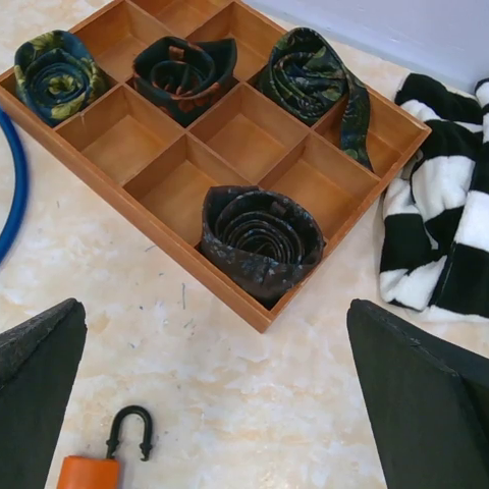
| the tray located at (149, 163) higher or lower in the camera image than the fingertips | higher |
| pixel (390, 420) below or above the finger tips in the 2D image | below |
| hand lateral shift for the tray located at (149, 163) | left: 69 mm |
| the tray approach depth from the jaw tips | 233 mm |
